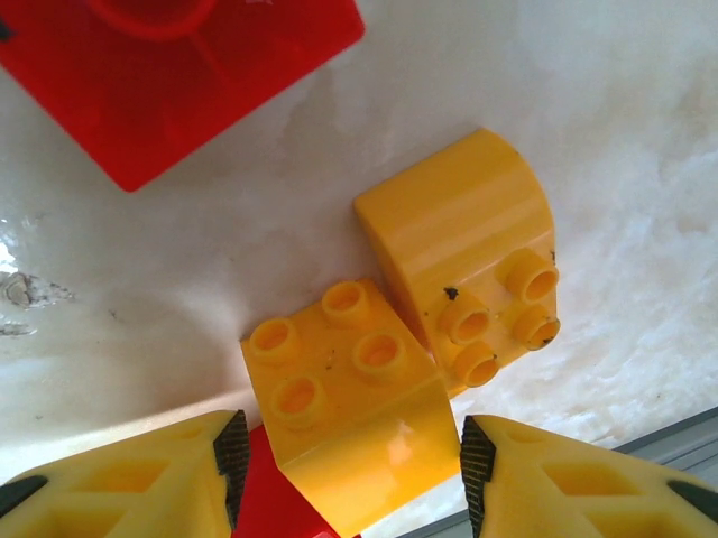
Does the red plastic brick seen at column 168, row 77 appear on the left or right relative to the tool tip? Answer in a sentence.

I'd say left.

image from the wrist: is it up or down to get on the red plastic brick seen at column 168, row 77
Answer in a sentence.

The gripper should go up.

From what the wrist cam shows, up or down to be dead-on the yellow studded plastic brick seen at column 347, row 402? Tell me briefly.

In the picture, up.

